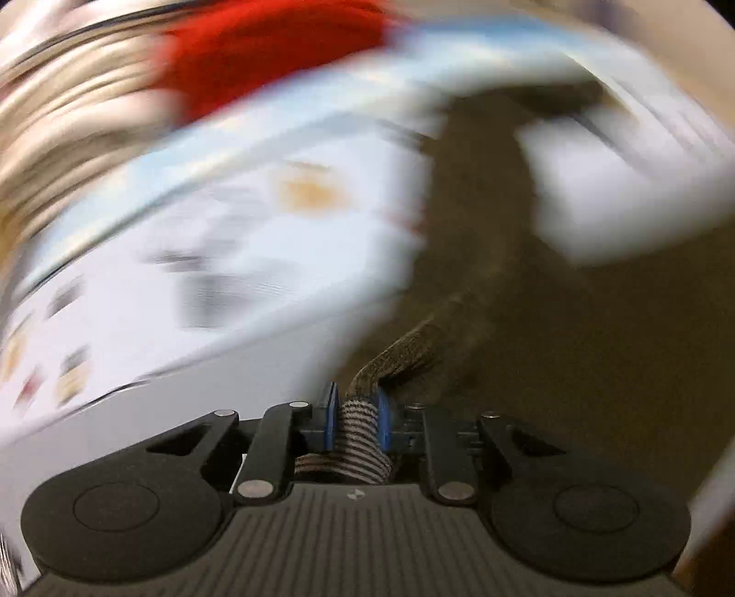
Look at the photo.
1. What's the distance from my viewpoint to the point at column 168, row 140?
It's roughly 61.2 cm from the lens.
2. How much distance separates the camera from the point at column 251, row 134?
Estimated at 55.6 cm.
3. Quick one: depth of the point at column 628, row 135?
The camera is 39.4 cm from the point at column 628, row 135.
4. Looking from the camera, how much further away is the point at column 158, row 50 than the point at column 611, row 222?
That's about 19.9 cm.
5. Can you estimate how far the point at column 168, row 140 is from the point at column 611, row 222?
~82.5 cm
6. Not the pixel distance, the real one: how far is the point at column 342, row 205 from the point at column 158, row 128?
Around 51.7 cm.
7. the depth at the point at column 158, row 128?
The point at column 158, row 128 sits about 56.4 cm away.
